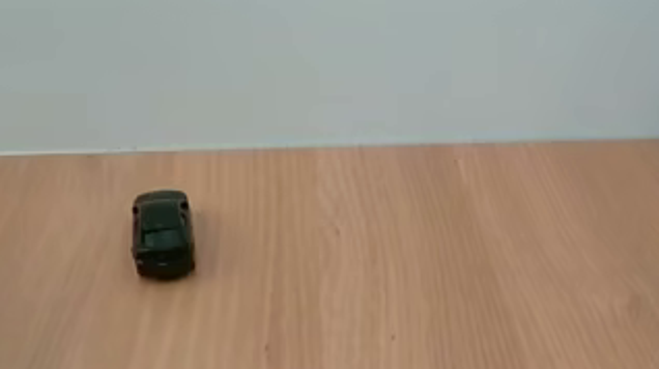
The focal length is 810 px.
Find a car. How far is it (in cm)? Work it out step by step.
Pixel: (162, 212)
Opposite edges: (133, 235), (191, 235)
Span in pixels = 191 − 133 = 58 px
Real span ≈ 2.7 cm
Distance from the camera = focal length × real span ÷ span in pixels = 810 × 2.7 ÷ 58 = 37.7 cm
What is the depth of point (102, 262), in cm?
38.4
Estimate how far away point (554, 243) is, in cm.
40.6
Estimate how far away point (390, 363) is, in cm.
33.0
